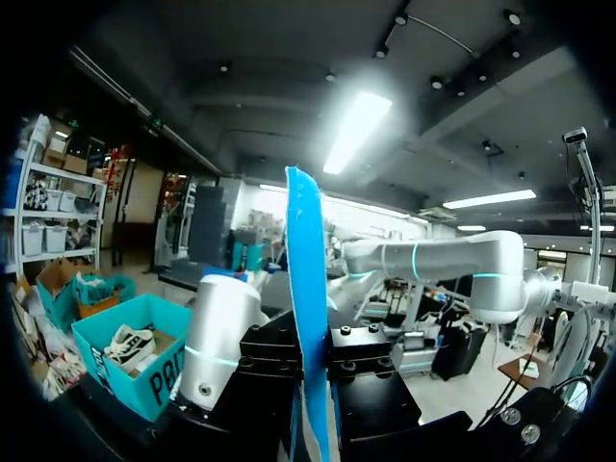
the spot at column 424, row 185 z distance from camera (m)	3.64
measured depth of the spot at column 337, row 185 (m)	4.35
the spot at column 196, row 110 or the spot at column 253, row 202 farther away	spot at column 253, row 202
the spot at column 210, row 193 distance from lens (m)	1.58
